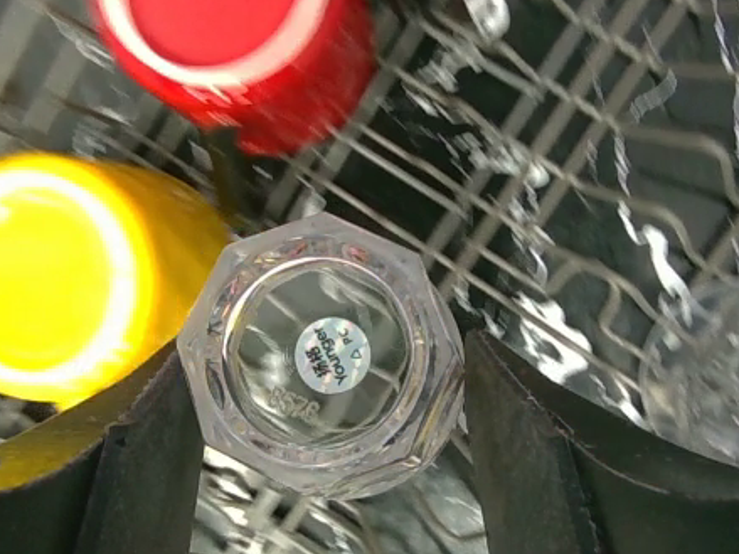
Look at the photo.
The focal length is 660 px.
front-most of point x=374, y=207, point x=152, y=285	Point x=152, y=285
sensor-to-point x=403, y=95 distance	28.7 cm
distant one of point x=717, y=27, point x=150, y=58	Point x=717, y=27
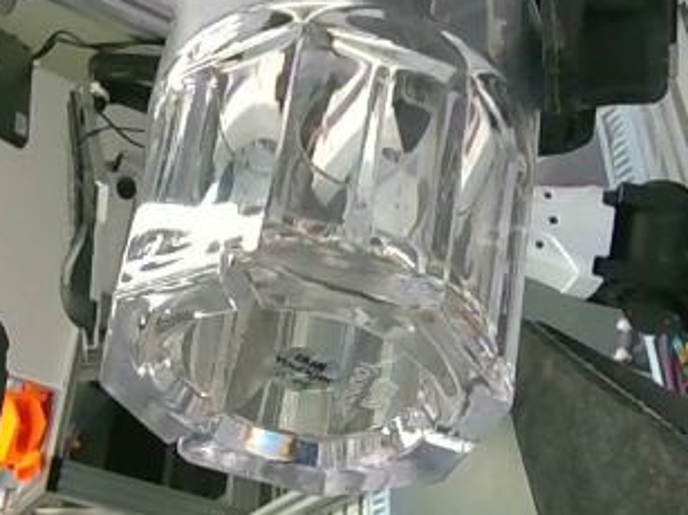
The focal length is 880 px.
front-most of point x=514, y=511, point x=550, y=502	Point x=550, y=502
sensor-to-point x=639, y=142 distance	80.3 cm
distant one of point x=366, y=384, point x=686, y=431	Point x=366, y=384
